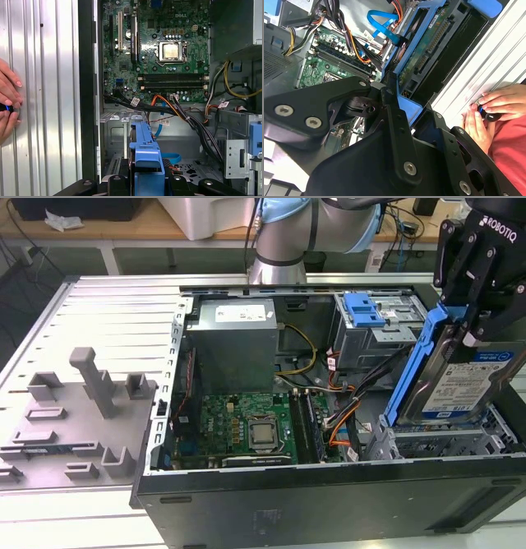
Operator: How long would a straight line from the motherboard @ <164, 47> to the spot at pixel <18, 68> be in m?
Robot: 0.367 m
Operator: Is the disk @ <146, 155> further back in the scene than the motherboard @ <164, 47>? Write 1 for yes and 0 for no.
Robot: 0
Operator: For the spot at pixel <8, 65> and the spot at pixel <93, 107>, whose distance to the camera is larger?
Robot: the spot at pixel <8, 65>
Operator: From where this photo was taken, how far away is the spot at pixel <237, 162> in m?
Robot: 0.257 m
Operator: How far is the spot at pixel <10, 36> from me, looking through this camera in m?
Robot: 0.431 m
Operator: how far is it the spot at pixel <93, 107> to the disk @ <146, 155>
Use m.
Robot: 0.154 m
